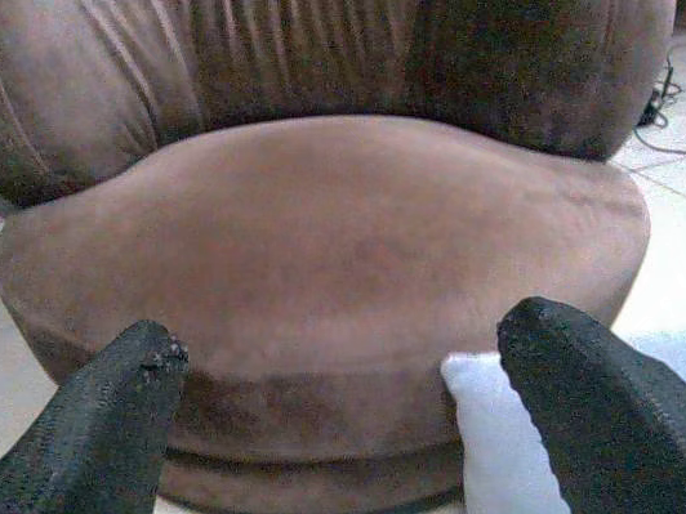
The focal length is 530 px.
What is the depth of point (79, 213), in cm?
60.9
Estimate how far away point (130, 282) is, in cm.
50.2
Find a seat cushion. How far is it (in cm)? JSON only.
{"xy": [329, 254], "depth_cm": 49.9}
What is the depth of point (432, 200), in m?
0.56
